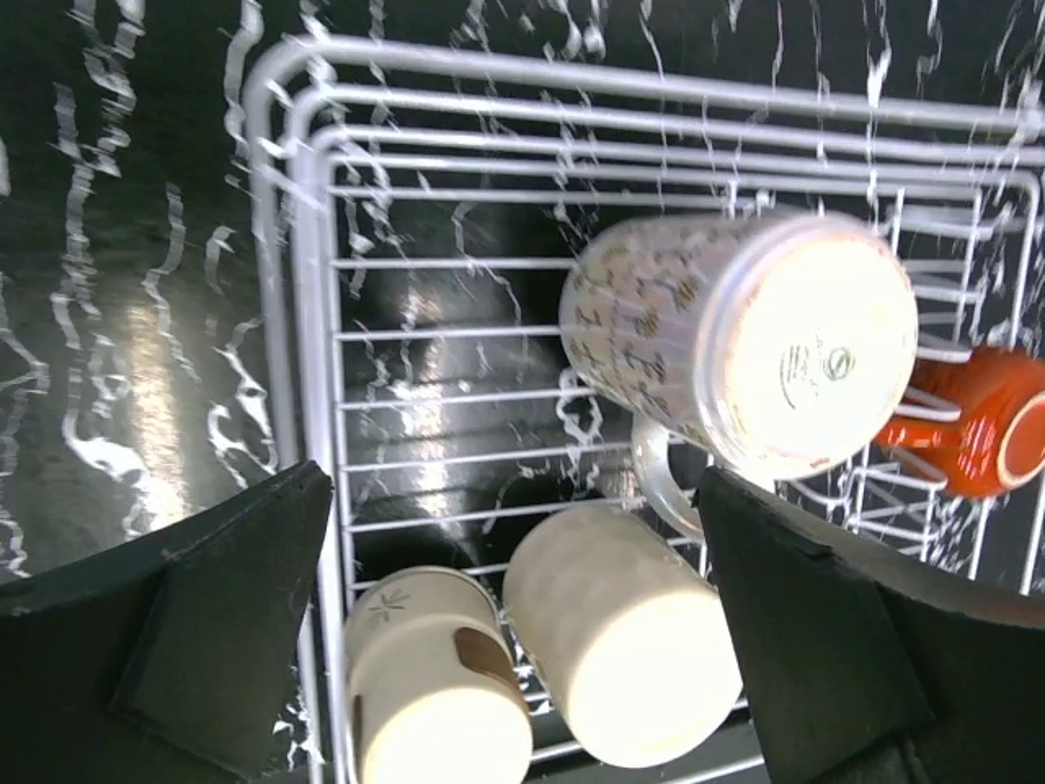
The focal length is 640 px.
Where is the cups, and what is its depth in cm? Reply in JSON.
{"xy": [621, 655], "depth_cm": 24.2}
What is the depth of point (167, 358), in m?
0.270
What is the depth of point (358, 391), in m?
0.298
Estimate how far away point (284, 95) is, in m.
0.264
